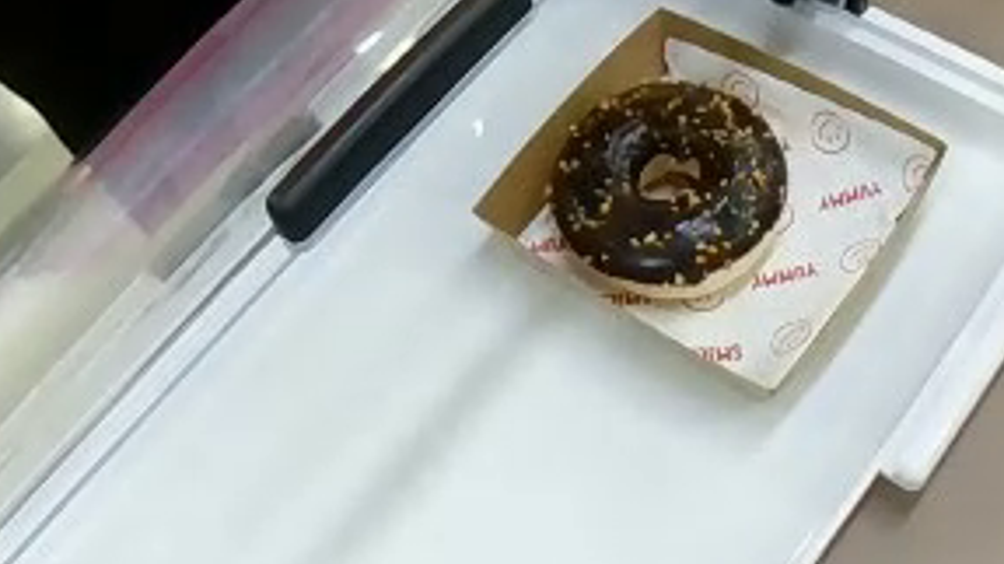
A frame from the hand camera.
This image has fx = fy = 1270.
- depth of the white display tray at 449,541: 461 mm
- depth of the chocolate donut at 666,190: 491 mm
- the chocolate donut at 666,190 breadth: 89 mm
